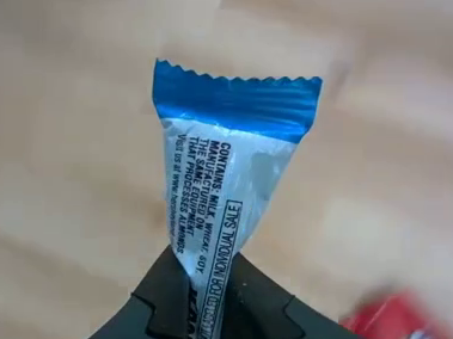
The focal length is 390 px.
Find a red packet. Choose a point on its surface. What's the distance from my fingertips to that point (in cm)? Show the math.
Where the fingertips would meet: pixel (211, 269), depth ≈ 10.9 cm
Red packet: pixel (389, 319), depth ≈ 20.3 cm
Forward = object depth - fingertip depth = 20.3 - 10.9 = 9.4 cm
Right of the fingertips ≈ 10.3 cm
Down from the fingertips ≈ 4.3 cm
Distance = √(forward² + right² + down²) = √(9.4² + 10.3² + 4.3²) = 14.6 cm
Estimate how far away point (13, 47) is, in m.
0.212
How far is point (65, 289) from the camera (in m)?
0.221
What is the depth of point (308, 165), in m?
0.205
